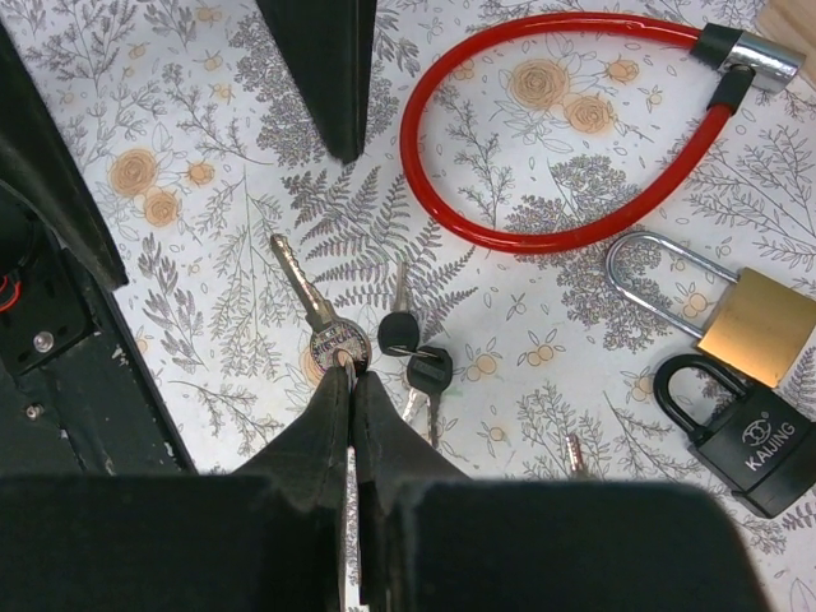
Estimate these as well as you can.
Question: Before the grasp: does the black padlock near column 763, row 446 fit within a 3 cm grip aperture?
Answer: no

